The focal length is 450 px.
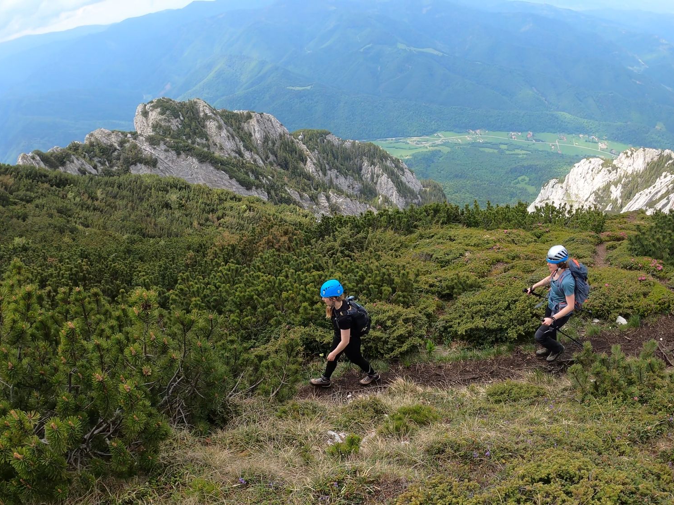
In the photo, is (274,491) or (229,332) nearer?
(274,491)

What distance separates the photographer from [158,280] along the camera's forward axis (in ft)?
40.6

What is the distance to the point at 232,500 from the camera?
4.09 meters

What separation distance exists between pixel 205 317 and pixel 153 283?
725 cm

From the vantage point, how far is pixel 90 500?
4194 mm

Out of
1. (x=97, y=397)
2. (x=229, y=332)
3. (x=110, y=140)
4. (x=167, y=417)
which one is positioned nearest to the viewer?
(x=97, y=397)

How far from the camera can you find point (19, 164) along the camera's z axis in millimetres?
47626

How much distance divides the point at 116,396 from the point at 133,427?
0.31 metres

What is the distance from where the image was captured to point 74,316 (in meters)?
5.68

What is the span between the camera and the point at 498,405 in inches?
228

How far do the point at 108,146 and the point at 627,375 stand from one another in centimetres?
7227

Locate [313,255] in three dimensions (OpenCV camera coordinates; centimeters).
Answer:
(-62, 9, 1294)

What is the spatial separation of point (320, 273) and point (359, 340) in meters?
3.82

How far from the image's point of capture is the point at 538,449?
4.36 metres

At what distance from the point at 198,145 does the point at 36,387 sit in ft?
266

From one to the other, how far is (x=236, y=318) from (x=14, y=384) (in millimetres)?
4821

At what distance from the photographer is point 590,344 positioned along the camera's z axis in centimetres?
570

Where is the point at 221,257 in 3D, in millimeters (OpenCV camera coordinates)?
(-3573, 172, 14490)

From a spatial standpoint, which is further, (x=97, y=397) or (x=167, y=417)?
(x=167, y=417)

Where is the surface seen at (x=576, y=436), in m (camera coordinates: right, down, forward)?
(2.53, 1.94, 4.49)

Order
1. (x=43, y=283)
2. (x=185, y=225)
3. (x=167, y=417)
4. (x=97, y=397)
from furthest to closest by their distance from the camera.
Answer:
(x=185, y=225) → (x=43, y=283) → (x=167, y=417) → (x=97, y=397)

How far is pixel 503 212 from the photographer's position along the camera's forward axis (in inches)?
708

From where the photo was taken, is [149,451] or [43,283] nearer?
[149,451]
